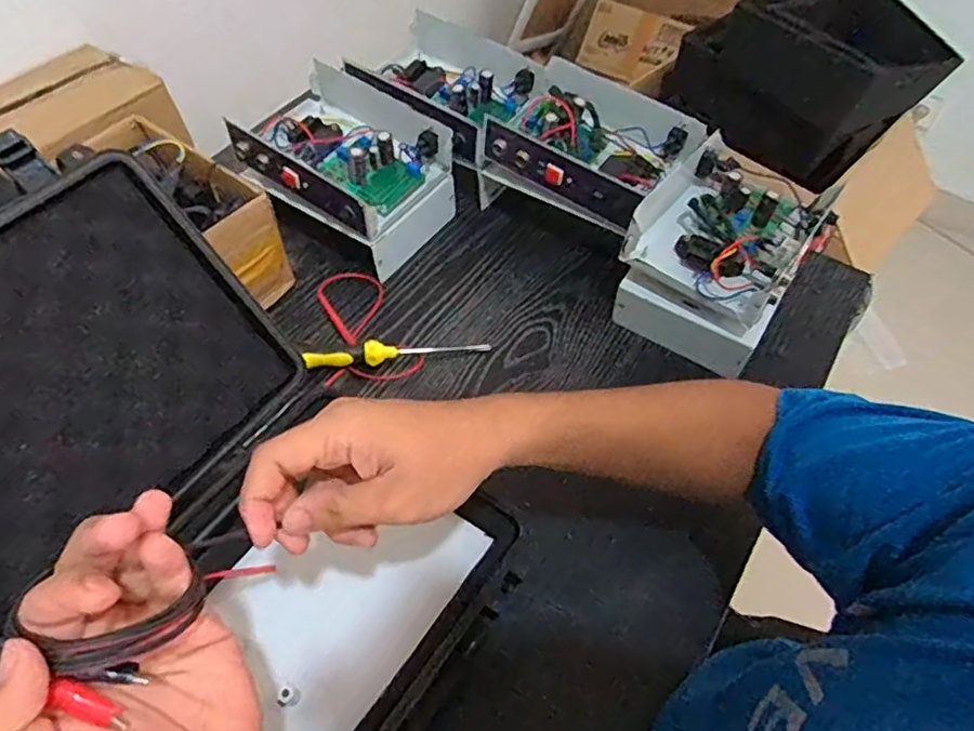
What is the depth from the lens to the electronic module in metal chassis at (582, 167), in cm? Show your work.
Edges: (485, 116), (653, 190)
Actual size across the view ≈ 20.8 cm
Apparent size = √((653 - 485)² + (190 - 116)²) = 184 px
Focal length ≈ 650 px
Depth = focal length × actual size / apparent size = 650 × 20.8 / 184 = 73.5 cm
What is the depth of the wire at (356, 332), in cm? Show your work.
Edges: (370, 274), (370, 381)
Actual size across the view ≈ 11.3 cm
Apparent size = 381 - 274 = 107 px
Depth = focal length × actual size / apparent size = 650 × 11.3 / 107 = 68.6 cm
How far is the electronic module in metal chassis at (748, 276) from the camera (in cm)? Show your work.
Edges: (755, 163), (660, 345)
Actual size across the view ≈ 21.9 cm
Apparent size = √((755 - 660)² + (345 - 163)²) = 205 px
Depth = focal length × actual size / apparent size = 650 × 21.9 / 205 = 69.4 cm
